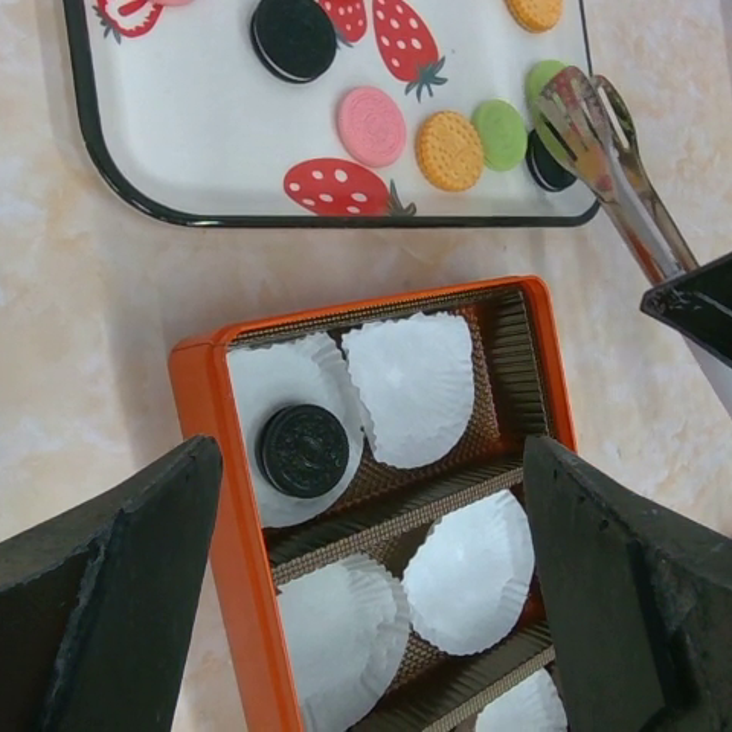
1. If arms enter from the left and right edges of the photo and the nearer arm always does the grasp, should the right arm take the strawberry-printed tray at column 208, row 133?
no
2. If an object at the centre and the green cookie at column 494, row 121 were listed from left to right, would the green cookie at column 494, row 121 be listed after or before the centre object?
after
